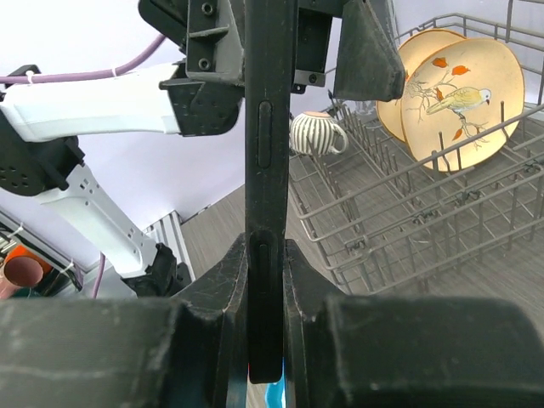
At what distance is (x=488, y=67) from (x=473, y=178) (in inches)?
6.78

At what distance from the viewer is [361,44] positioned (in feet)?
0.602

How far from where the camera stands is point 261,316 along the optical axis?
0.105 meters

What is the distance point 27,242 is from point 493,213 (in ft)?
3.141

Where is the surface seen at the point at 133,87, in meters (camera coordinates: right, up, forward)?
(-0.134, 0.112, 0.318)

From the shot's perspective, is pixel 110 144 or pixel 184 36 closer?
pixel 184 36

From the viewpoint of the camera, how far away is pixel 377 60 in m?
0.169

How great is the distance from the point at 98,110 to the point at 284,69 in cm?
31.2

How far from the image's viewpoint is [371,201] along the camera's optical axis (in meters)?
0.625

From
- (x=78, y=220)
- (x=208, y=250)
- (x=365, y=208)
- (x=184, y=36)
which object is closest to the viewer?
(x=184, y=36)

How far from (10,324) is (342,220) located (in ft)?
2.023

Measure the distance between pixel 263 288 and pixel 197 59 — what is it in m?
0.154

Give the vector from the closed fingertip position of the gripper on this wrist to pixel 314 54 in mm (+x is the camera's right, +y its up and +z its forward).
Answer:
(32, 124, 87)

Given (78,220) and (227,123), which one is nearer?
(227,123)

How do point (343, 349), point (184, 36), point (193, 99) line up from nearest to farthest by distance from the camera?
point (343, 349)
point (184, 36)
point (193, 99)

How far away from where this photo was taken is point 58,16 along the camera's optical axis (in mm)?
609

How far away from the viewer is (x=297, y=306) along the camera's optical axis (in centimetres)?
7.1

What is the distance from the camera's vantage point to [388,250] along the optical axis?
1.780 feet

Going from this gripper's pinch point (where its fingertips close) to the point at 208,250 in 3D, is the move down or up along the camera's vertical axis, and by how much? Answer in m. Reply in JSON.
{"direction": "down", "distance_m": 0.085}

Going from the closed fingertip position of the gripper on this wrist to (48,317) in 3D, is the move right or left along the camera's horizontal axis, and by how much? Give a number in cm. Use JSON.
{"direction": "left", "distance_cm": 1.9}

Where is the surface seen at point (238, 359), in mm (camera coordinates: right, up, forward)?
(-9, -39, 83)

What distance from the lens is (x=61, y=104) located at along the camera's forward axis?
1.093 feet

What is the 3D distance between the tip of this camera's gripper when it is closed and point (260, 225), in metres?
0.053

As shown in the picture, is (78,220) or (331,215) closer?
(78,220)

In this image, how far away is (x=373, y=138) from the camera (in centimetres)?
73.0

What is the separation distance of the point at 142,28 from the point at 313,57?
573mm

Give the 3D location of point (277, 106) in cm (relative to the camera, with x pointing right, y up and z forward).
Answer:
(0.1, 2.6, 8.8)
